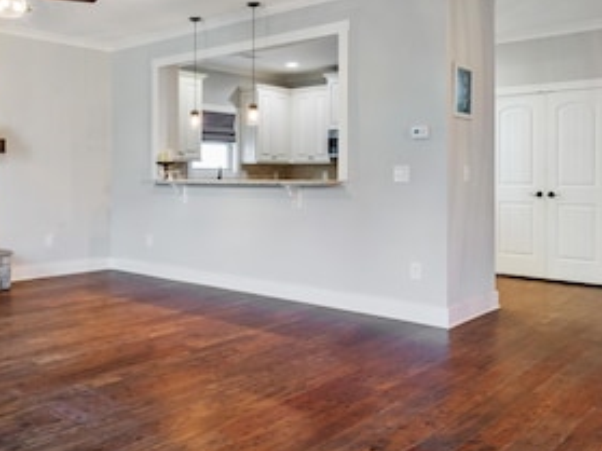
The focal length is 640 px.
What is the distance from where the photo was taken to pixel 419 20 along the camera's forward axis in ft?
15.7

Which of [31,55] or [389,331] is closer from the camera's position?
[389,331]

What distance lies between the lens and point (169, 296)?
569cm

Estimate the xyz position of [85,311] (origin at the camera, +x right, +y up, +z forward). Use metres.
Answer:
(-1.75, -0.69, 5.02)

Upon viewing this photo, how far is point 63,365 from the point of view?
144 inches

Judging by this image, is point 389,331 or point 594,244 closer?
point 389,331

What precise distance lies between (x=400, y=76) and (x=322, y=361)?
7.46 ft

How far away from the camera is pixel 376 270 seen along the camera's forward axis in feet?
17.0

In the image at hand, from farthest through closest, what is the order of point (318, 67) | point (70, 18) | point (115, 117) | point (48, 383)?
point (318, 67) > point (115, 117) > point (70, 18) > point (48, 383)

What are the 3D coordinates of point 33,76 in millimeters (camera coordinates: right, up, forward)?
(-2827, 1574, 6342)

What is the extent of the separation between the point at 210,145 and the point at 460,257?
4683mm

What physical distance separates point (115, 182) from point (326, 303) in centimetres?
308

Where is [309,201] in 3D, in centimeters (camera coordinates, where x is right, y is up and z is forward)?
(5, 22, 554)

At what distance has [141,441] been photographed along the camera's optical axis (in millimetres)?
2711

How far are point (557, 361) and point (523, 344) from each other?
38 centimetres

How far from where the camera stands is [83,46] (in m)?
6.73

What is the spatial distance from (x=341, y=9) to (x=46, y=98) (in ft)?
10.9

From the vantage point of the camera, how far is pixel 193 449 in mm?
2659

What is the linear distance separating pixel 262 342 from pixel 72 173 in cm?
359

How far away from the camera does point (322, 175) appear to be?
8.97m

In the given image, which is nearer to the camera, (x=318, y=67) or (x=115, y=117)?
(x=115, y=117)

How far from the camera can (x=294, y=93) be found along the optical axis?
9.12 m

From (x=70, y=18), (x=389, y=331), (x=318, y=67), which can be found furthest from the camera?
(x=318, y=67)
